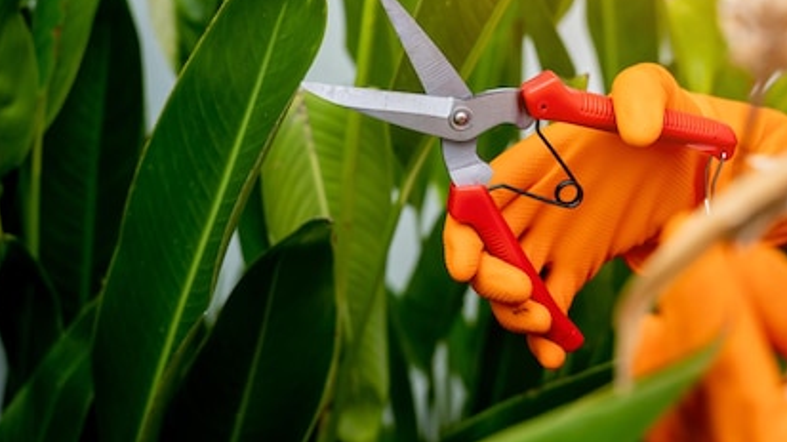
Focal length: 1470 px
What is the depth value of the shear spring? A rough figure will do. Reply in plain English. The camera is separated from the shear spring by 25 in.
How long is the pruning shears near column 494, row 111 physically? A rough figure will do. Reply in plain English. Lengthwise, the pruning shears near column 494, row 111 comes in at around 7 in.
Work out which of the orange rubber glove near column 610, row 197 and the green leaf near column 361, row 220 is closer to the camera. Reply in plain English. Weighing the orange rubber glove near column 610, row 197 against the green leaf near column 361, row 220 for camera distance, the nearer is the orange rubber glove.
